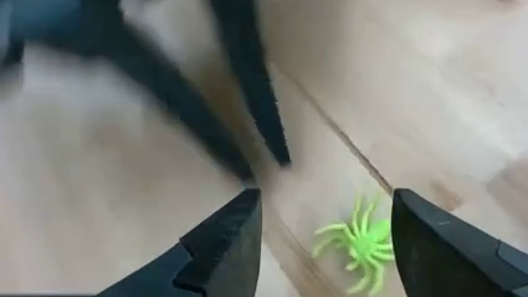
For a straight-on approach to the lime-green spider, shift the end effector 1.1 cm to the right and 2.0 cm down.
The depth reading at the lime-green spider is 13.5 cm.
